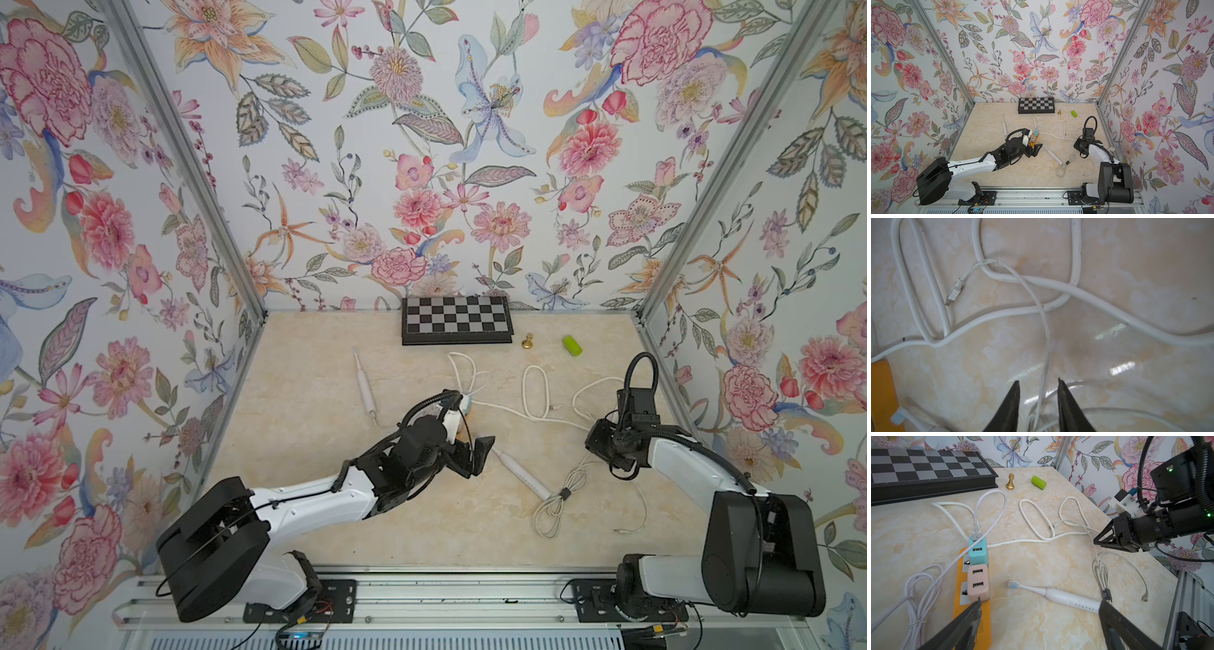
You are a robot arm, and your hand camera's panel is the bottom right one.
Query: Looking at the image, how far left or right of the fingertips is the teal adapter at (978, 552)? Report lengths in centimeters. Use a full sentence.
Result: In the left-right direction, the teal adapter at (978, 552) is displaced from the claw by 9.5 cm to the left.
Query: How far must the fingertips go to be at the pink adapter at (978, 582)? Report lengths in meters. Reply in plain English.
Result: Straight-line range from the fingertips to the pink adapter at (978, 582): 0.107 m.
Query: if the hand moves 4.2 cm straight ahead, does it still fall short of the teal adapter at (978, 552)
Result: Yes.
